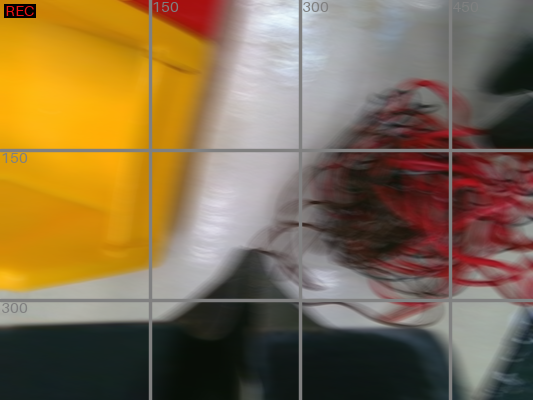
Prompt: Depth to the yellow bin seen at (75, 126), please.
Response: 18.9 centimetres

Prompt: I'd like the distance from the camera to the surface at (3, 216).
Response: 16.0 centimetres

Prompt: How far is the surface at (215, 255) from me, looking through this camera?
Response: 20.6 centimetres

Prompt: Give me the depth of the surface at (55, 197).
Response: 19.7 centimetres

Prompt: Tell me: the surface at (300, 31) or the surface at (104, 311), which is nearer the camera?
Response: the surface at (300, 31)

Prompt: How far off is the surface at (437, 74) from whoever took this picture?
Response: 17.4 centimetres

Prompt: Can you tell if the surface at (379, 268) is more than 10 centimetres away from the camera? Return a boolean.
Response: true

